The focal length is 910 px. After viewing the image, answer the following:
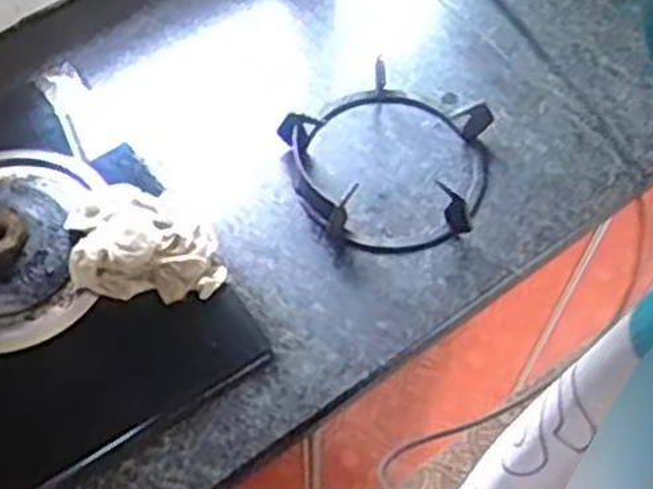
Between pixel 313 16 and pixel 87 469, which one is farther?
pixel 313 16

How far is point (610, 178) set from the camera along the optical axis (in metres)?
0.913

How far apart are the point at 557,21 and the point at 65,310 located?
61.2 cm

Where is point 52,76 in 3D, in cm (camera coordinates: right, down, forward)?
(-29.9, -18.3, 97.3)

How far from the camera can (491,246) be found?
873 mm

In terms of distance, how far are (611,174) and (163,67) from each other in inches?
19.09

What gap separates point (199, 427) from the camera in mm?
794

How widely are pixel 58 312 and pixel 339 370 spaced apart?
10.49 inches

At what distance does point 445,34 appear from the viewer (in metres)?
1.011

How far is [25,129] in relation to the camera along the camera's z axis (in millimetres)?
1021

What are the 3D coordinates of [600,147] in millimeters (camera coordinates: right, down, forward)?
(278, -98, 926)

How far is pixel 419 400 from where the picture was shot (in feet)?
5.210

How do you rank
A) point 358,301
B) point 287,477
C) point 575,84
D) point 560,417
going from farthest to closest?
1. point 287,477
2. point 575,84
3. point 358,301
4. point 560,417

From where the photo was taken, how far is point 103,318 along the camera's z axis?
2.784 feet

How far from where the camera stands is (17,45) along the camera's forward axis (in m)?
0.993

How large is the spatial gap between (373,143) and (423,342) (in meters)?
0.222

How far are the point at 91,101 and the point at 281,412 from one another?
1.337 ft

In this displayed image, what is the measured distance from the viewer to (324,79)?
1.015m

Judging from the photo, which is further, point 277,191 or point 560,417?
point 277,191

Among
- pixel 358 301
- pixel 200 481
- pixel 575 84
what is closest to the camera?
pixel 200 481

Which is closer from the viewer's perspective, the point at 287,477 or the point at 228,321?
the point at 228,321

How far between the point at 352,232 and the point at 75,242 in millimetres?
267

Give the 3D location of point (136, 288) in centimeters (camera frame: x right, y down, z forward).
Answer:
(-17.6, 4.1, 83.4)
